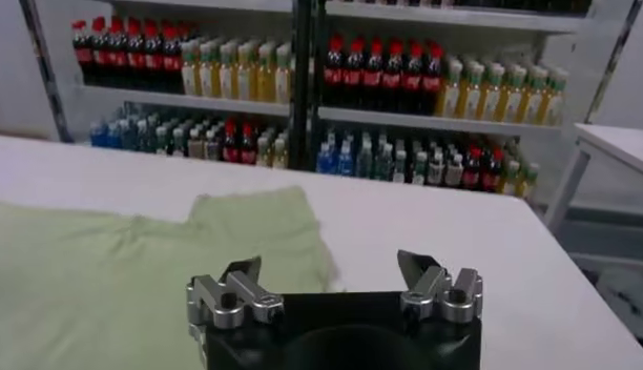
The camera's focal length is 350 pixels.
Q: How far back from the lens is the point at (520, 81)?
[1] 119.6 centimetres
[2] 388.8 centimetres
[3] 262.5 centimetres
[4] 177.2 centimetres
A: 1
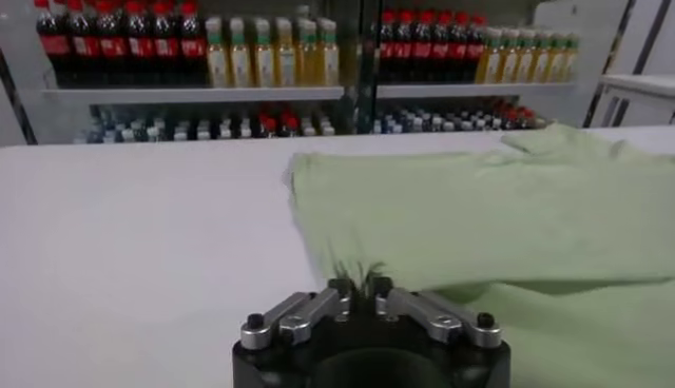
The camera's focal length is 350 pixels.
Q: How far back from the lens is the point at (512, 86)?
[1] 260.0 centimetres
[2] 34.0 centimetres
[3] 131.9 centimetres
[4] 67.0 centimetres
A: 3
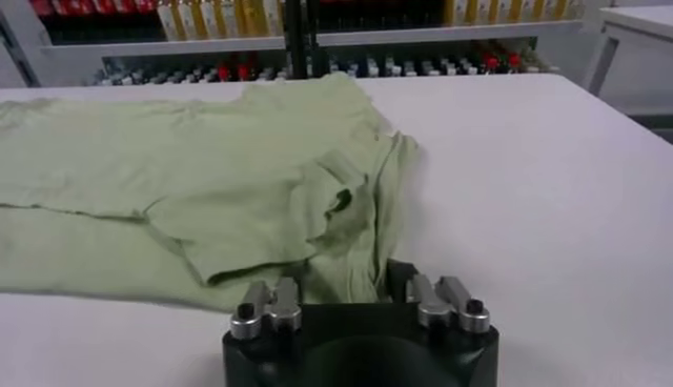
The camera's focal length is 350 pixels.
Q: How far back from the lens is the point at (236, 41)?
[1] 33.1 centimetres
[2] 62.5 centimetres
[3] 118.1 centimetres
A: 3
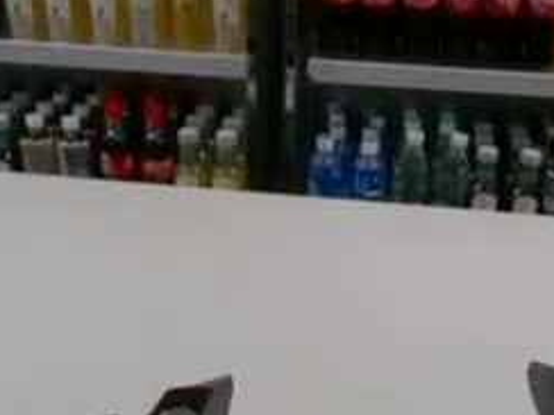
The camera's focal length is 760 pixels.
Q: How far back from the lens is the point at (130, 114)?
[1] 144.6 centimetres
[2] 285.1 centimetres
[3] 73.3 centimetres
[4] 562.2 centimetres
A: 1
